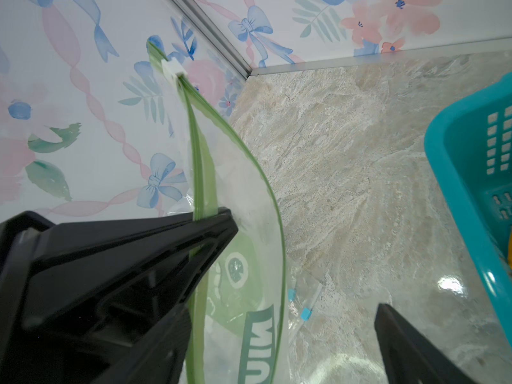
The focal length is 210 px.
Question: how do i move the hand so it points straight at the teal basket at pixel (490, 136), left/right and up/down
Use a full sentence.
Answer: The sideways and vertical offset from the gripper's axis to the teal basket is 17.6 centimeters right and 4.5 centimeters up.

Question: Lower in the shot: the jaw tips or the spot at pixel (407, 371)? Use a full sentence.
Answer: The spot at pixel (407, 371) is lower in the shot.

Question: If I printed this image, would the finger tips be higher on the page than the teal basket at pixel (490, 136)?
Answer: No.

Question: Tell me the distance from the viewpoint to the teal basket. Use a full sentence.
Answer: From the viewpoint of this photo, the teal basket is 18.7 centimeters away.

